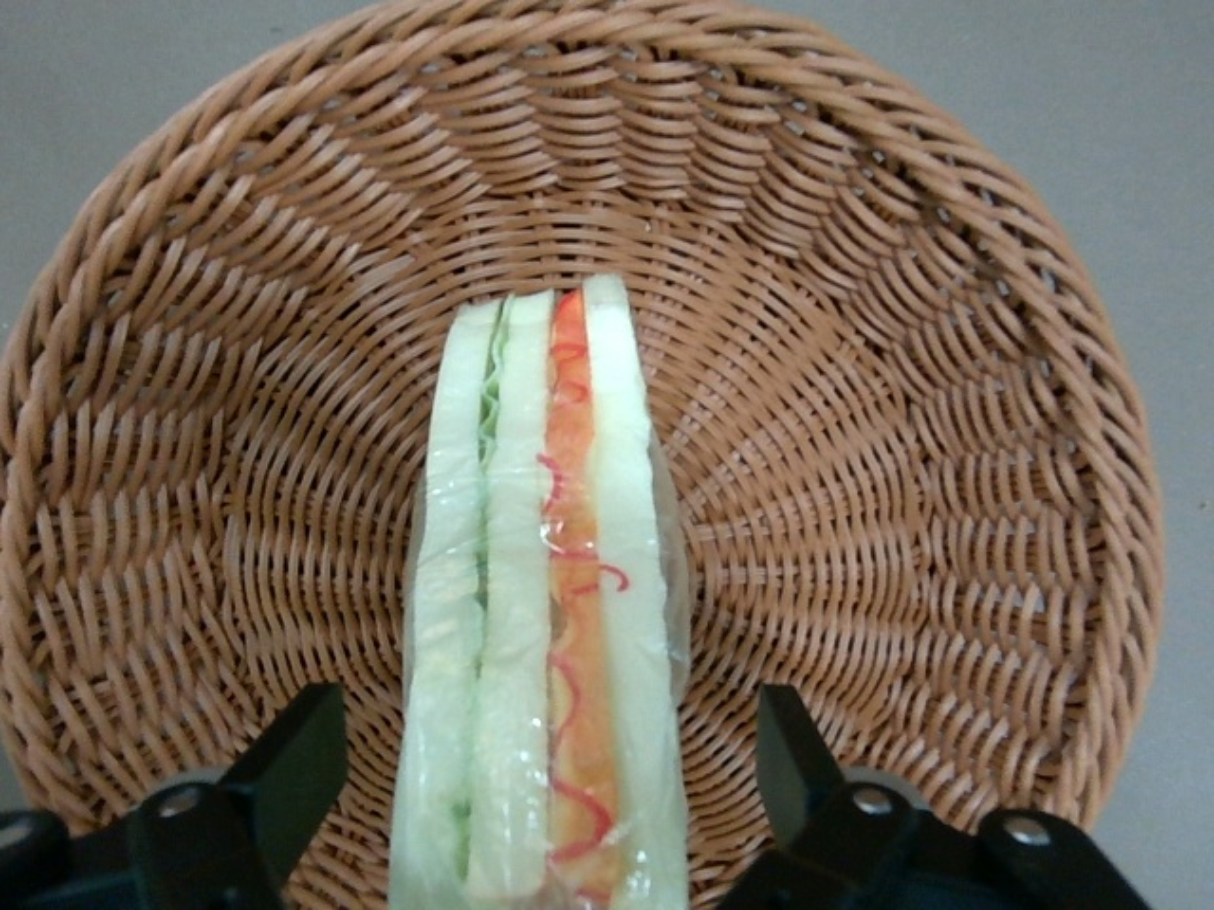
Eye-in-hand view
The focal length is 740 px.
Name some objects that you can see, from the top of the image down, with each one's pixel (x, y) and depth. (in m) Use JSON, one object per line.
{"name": "brown wicker basket", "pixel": [900, 418], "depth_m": 0.217}
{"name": "wrapped sandwich", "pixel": [547, 592], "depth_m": 0.138}

